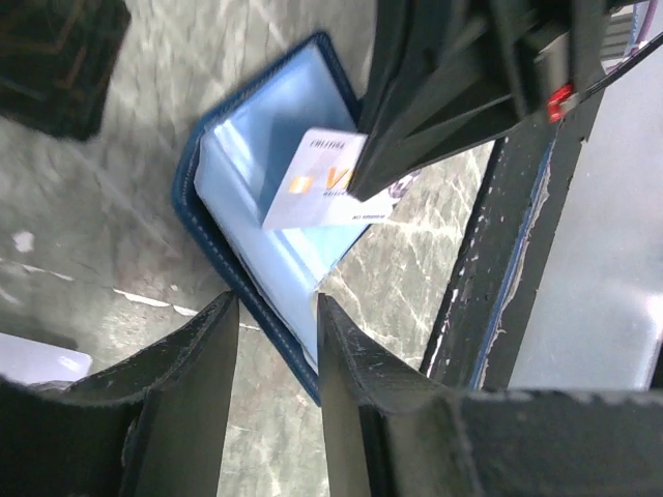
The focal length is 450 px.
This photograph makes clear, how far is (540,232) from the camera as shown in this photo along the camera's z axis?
1.297 feet

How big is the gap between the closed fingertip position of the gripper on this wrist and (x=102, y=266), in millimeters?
77

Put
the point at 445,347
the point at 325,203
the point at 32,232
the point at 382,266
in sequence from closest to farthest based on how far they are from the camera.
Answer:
the point at 32,232
the point at 325,203
the point at 382,266
the point at 445,347

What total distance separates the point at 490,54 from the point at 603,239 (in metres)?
0.409

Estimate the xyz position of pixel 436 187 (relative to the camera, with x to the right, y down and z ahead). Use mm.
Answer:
(69, -40, 302)

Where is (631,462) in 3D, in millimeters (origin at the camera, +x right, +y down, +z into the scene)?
(21, 15, 32)

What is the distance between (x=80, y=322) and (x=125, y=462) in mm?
136

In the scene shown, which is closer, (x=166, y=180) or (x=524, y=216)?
(x=166, y=180)

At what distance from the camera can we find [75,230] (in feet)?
0.533

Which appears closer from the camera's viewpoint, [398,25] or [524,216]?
[398,25]

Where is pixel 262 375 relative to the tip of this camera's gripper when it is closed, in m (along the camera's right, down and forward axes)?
(-0.018, 0.048, 0.082)

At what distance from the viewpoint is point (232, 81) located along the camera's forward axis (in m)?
0.196

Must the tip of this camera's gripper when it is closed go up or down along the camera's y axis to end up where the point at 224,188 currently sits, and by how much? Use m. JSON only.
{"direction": "up", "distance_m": 0.044}

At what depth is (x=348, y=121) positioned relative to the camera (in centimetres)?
23.0

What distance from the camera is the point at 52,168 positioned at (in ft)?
0.507

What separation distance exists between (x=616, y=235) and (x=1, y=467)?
60.0cm

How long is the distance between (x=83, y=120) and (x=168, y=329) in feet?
0.304

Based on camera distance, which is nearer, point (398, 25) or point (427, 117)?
point (398, 25)

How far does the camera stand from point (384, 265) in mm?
279

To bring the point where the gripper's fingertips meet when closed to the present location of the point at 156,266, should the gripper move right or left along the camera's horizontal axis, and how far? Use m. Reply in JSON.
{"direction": "left", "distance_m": 0.057}

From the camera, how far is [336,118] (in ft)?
0.733

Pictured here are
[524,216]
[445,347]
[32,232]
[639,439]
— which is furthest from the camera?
[524,216]

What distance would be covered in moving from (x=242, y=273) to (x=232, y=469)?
10.5 cm

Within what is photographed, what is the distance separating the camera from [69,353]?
0.158 m

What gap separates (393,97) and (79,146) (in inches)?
4.75

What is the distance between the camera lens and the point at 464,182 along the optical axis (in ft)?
1.054

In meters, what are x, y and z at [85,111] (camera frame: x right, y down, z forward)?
(-0.090, -0.050, 0.157)
